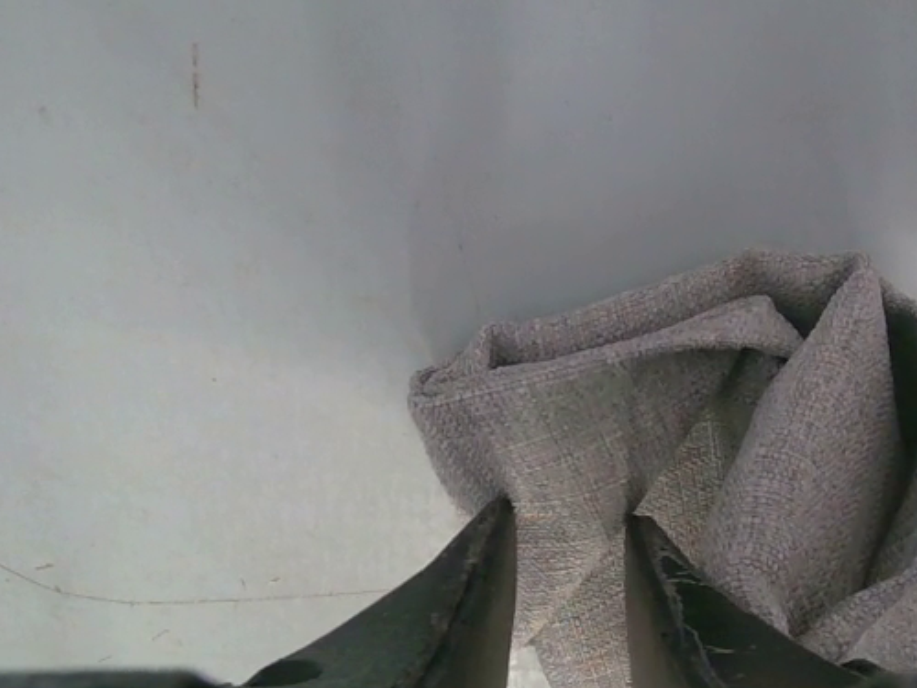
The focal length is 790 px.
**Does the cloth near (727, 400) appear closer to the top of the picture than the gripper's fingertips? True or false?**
true

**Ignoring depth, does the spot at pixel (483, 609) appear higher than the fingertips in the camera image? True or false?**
false

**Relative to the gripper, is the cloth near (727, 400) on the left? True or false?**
false

